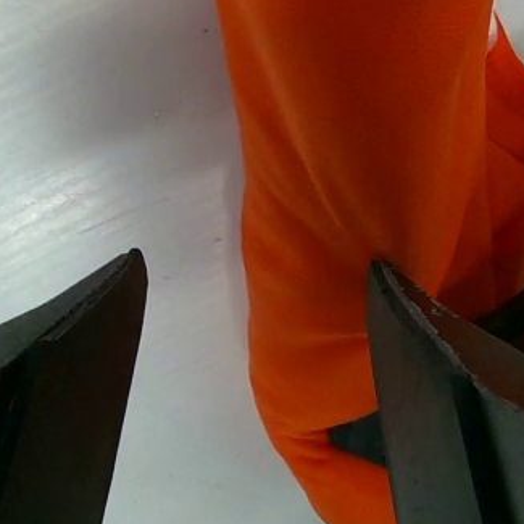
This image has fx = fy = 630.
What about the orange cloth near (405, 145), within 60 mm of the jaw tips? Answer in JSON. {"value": true}
